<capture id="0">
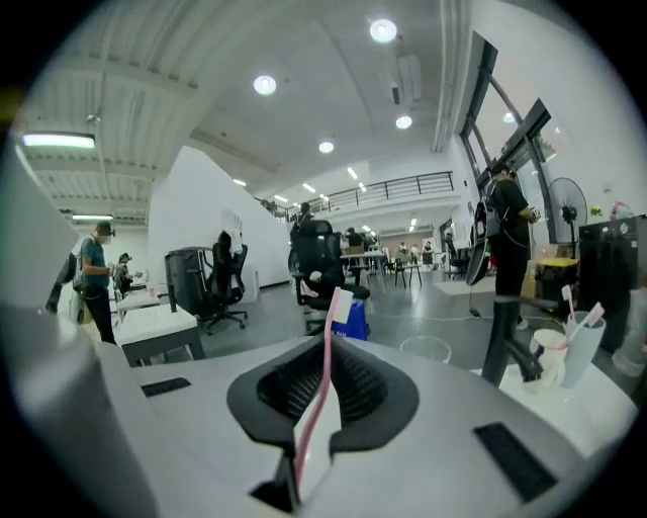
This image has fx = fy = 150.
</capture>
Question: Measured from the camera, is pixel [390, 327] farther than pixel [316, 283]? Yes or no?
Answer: Yes.

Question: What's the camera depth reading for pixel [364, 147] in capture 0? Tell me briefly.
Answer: I'd say 567 cm.

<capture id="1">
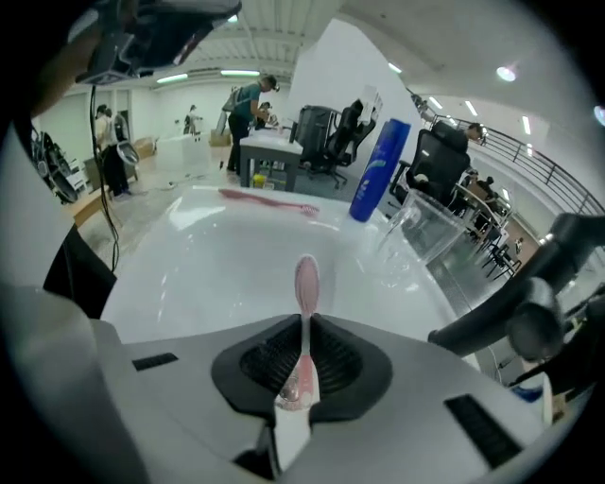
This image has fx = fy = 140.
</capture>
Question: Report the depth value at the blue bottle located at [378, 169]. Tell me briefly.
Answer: About 20 cm.

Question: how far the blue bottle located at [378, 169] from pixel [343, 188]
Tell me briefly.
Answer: ~203 cm

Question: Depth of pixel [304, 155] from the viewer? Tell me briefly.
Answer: The camera is 206 cm from pixel [304, 155].

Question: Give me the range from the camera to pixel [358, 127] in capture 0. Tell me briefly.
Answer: About 485 cm from the camera.

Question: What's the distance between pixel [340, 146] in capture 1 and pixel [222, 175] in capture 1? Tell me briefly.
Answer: It's about 181 cm.

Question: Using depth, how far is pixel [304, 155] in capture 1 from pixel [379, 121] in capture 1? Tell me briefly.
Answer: Approximately 253 cm.

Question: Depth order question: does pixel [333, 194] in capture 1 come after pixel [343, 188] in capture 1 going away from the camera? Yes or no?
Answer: No.

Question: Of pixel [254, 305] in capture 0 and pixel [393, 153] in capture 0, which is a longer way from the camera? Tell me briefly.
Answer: Pixel [393, 153] in capture 0 is the farther one.

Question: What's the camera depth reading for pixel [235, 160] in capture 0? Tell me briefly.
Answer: It's roughly 579 cm from the lens.

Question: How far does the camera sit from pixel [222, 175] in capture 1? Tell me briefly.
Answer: 195 cm, roughly.

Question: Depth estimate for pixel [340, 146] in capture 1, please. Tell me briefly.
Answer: The depth is 158 cm.

